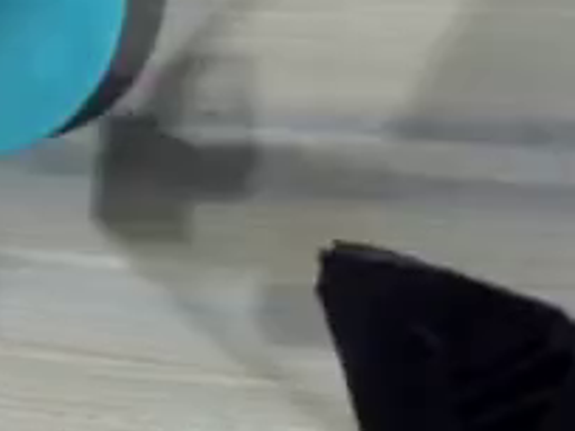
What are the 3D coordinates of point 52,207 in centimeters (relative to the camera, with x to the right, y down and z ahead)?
(-8.9, -0.3, 38.3)

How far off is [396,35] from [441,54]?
16mm

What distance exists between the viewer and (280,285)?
1.268 ft

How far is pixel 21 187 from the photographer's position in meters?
0.382

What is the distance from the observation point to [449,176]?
37.6 cm

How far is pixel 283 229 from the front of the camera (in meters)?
0.382

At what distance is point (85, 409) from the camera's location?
400 mm

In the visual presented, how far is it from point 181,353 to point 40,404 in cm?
6.2

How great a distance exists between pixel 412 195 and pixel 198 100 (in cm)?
8.2

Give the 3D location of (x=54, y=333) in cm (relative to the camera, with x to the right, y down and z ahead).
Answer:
(-9.0, 4.6, 39.4)

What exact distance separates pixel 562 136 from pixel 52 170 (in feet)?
0.585

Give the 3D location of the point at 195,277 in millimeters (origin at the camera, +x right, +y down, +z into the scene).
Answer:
(-35, 23, 387)

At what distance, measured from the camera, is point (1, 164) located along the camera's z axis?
0.380 metres

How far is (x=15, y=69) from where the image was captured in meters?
0.360

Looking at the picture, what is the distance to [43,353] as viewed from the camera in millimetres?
396

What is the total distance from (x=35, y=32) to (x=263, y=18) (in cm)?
8.1

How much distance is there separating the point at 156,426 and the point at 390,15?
0.579 ft

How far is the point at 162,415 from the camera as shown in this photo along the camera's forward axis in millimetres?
400
